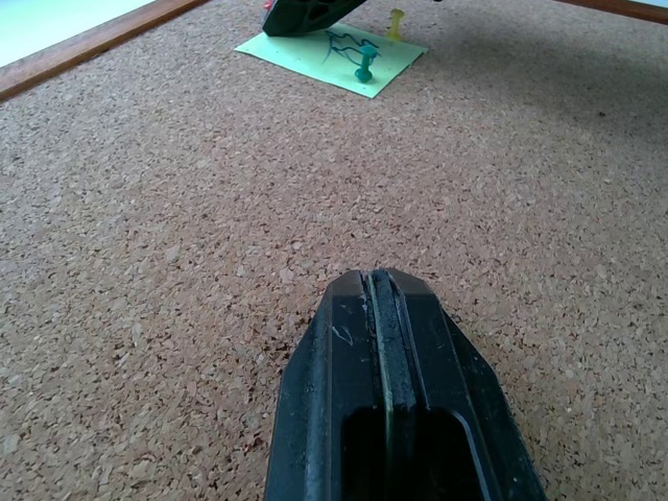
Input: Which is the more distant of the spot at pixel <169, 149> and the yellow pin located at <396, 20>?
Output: yellow pin located at <396, 20>
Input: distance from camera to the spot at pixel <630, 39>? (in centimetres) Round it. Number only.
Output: 21
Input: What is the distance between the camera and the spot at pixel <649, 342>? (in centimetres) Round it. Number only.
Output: 10
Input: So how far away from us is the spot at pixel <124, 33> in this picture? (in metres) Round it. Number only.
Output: 0.19
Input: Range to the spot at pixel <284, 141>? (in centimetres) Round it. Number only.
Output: 15
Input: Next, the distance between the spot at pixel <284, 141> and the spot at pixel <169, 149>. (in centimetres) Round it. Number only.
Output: 4
